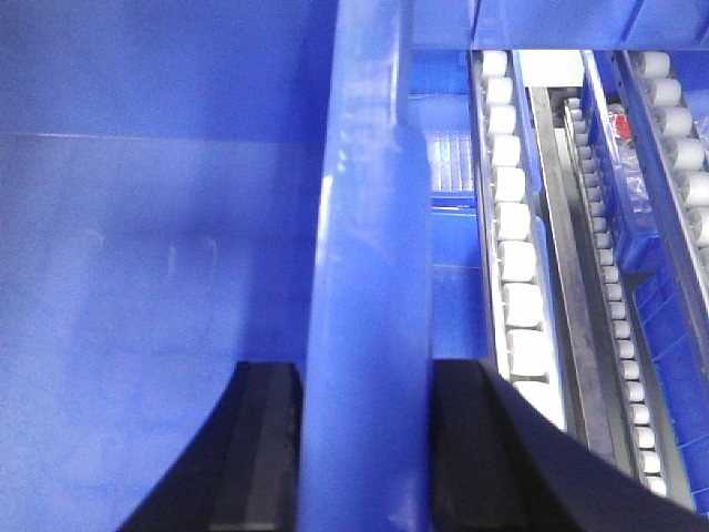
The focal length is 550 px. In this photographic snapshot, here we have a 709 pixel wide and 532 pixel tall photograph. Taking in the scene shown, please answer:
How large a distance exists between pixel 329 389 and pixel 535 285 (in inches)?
13.23

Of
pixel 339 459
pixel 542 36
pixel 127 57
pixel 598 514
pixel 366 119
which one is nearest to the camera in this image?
pixel 598 514

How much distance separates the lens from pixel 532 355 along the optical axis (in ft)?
1.21

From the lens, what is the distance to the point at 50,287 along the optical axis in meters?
0.28

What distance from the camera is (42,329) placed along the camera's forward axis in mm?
277

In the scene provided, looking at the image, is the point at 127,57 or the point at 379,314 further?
the point at 127,57

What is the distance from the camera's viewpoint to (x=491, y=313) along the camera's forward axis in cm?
37.0

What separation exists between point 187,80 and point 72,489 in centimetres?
19.5

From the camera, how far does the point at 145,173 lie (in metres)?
0.31

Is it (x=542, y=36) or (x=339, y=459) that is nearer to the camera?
(x=339, y=459)

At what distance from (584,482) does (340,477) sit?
3.7cm

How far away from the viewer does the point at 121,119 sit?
0.976 feet

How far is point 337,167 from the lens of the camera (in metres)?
0.10

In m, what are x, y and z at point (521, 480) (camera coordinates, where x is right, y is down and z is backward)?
(0.024, 0.033, -0.078)

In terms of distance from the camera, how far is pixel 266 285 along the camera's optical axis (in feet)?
0.94

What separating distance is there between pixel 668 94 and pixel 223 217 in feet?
1.33

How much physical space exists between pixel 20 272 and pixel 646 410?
33.96 inches

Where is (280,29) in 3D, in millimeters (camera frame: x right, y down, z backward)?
(-30, -94, -238)

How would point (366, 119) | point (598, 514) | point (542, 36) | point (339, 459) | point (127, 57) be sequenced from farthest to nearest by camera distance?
point (542, 36), point (127, 57), point (366, 119), point (339, 459), point (598, 514)

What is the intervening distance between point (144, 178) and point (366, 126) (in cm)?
23.0

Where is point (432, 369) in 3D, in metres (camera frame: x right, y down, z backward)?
(0.015, 0.022, -0.100)

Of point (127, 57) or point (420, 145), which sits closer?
point (420, 145)

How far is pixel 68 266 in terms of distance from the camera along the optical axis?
289 mm
